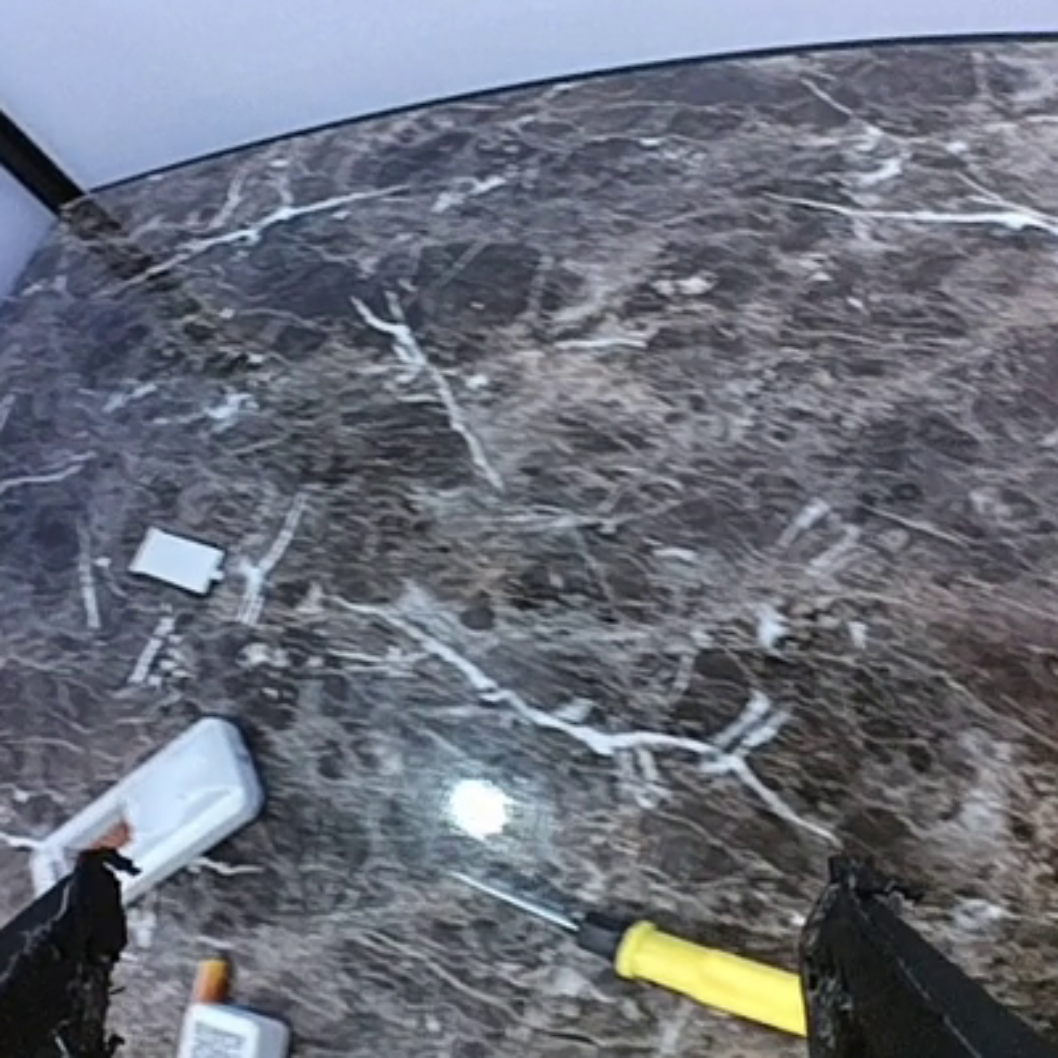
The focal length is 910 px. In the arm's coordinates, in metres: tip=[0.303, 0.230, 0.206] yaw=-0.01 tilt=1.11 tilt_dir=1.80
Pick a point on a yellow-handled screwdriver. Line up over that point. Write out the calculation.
Yellow-handled screwdriver: pixel (749, 990)
Spot straight below the gripper: (738, 975)
Offset right in the image ≈ 0.003 m
Offset up in the image ≈ -0.005 m
Image right, in the arm's axes = (cos(yaw), sin(yaw)) = (cos(-0.01), sin(-0.01)) = (1.000, -0.010)
Image up, in the arm's axes = (-sin(yaw), cos(yaw)) = (0.010, 1.000)
Move = offset right × image right + offset up × image up = 0.003 × (1.000, -0.010) + (-0.005) × (0.010, 1.000) = (0.003, -0.005) m
Goal = tip + move = (0.303, 0.230) + (0.003, -0.005) = (0.306, 0.225) m
Length of the move = √(0.003² + (-0.005)²) = 0.006 m
Lined up before moving (within 0.02 m)? 0.006 < 0.02, so yes
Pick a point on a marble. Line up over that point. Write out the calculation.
Marble: pixel (731, 469)
Spot straight below the gripper: (738, 975)
Offset right in the image ≈ 0.019 m
Offset up in the image ≈ 0.181 m
Image right, in the arm's axes = (cos(yaw), sin(yaw)) = (cos(-0.01), sin(-0.01)) = (1.000, -0.010)
Image up, in the arm's axes = (-sin(yaw), cos(yaw)) = (0.010, 1.000)
Move = offset right × image right + offset up × image up = 0.019 × (1.000, -0.010) + 0.181 × (0.010, 1.000) = (0.021, 0.181) m
Goal = tip + move = (0.303, 0.230) + (0.021, 0.181) = (0.324, 0.411) m
Length of the move = √(0.021² + 0.181²) = 0.182 m
Lined up before moving (within 0.02 m)? 0.182 ≥ 0.02, so no
